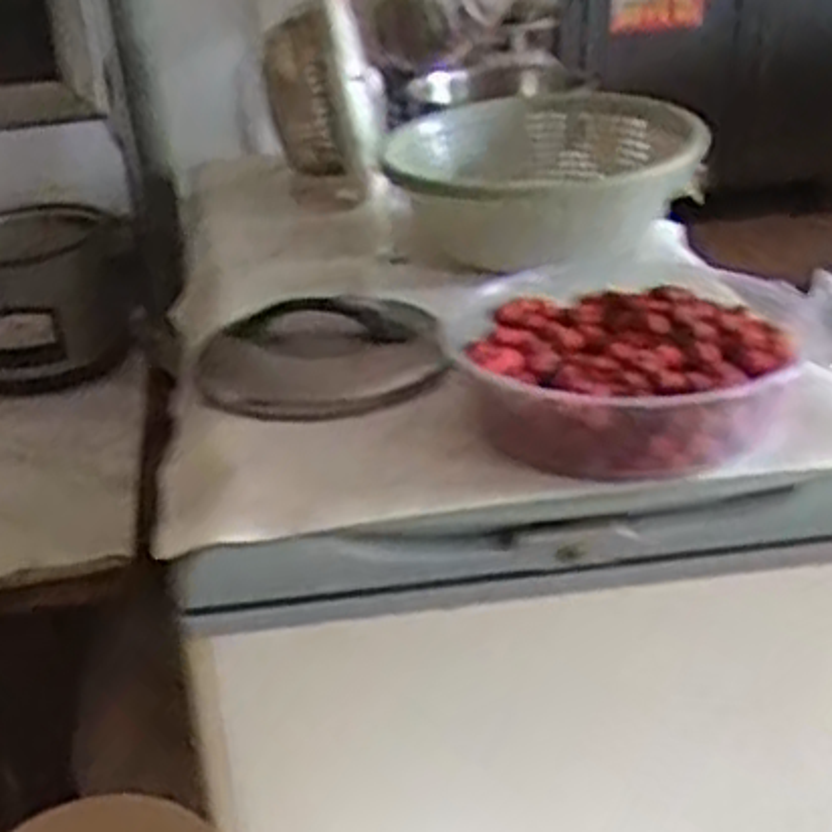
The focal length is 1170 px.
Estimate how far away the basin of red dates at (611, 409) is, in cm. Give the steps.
Edge pixels: (477, 402), (800, 362)
Physical span ≈ 26.7 cm
Span in pixels = √((800 - 477)² + (402 - 362)²) = 325 px
Depth = focal length × physical span / span in pixels = 1170 × 26.7 / 325 = 96.1 cm
